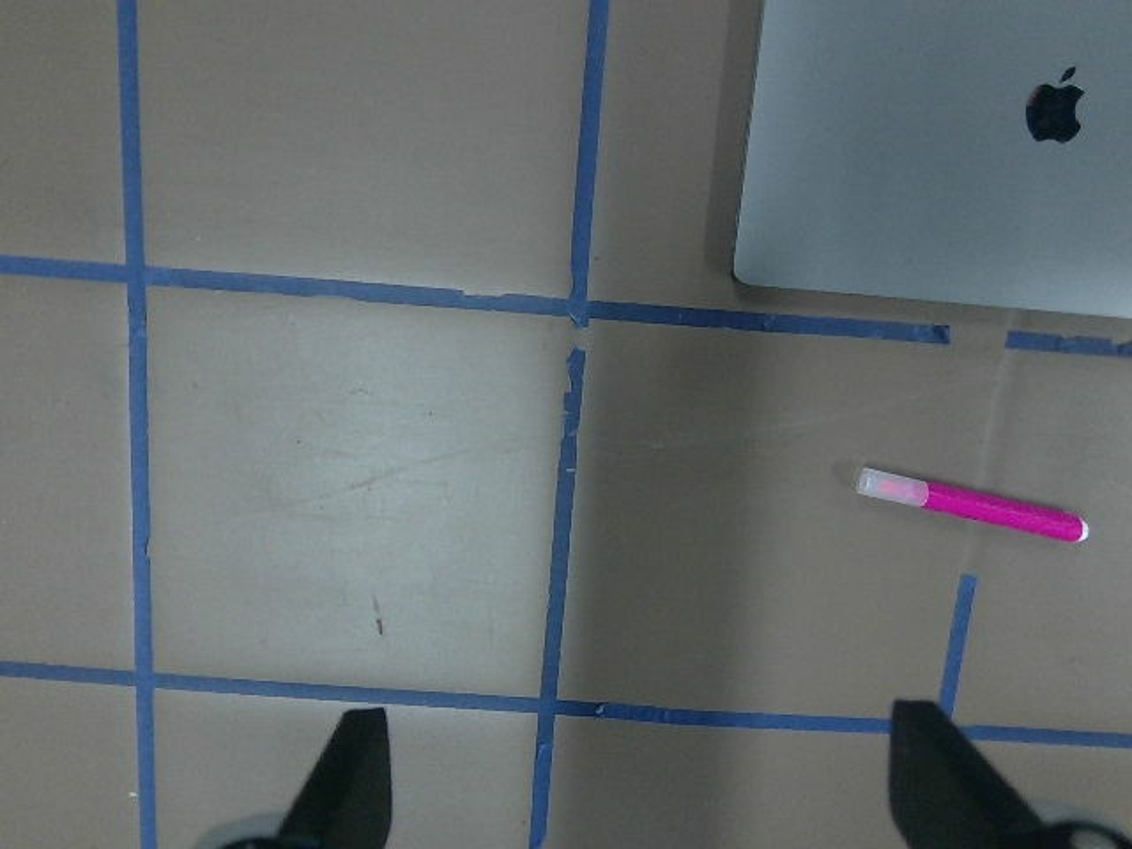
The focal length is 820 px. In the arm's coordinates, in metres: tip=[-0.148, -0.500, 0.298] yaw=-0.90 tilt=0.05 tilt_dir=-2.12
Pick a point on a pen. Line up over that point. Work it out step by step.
Pen: pixel (878, 485)
Spot straight below the gripper: (587, 444)
Offset right in the picture ≈ 0.162 m
Offset up in the picture ≈ -0.025 m
Picture right, in the arm's axes = (cos(yaw), sin(yaw)) = (cos(-0.90), sin(-0.90)) = (0.622, -0.783)
Picture up, in the arm's axes = (-sin(yaw), cos(yaw)) = (0.783, 0.622)
Move = offset right * picture right + offset up * picture up = 0.162 * (0.622, -0.783) + (-0.025) * (0.783, 0.622) = (0.081, -0.142) m
Target = tip + move = (-0.148, -0.500) + (0.081, -0.142) = (-0.067, -0.642) m
Length of the move = sqrt(0.081^2 + (-0.142)^2) = 0.163 m
Lined up to begin with (within 0.02 m)? 0.163 >= 0.02, so no
